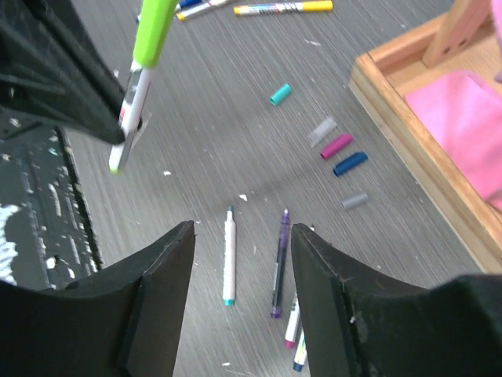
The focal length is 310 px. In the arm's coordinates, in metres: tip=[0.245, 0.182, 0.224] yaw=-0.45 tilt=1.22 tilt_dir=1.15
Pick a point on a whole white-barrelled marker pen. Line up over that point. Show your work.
Whole white-barrelled marker pen: at (229, 270)
Going straight down, the gripper lands at: (264, 270)
Error right in the image ≈ -0.039 m
Error up in the image ≈ 0.000 m
Image right, in the arm's axes = (cos(yaw), sin(yaw)) = (cos(-0.45), sin(-0.45)) = (0.900, -0.435)
Image up, in the arm's axes = (-sin(yaw), cos(yaw)) = (0.435, 0.900)
Move = error right × image right + error up × image up = -0.039 × (0.900, -0.435) + 0.000 × (0.435, 0.900) = (-0.035, 0.017) m
Goal = tip + move = (0.245, 0.182) + (-0.035, 0.017) = (0.210, 0.199) m
Length of the move = √((-0.035)² + 0.017²) = 0.039 m
Lined up before the move (within 0.02 m)? 0.039 ≥ 0.02, so no
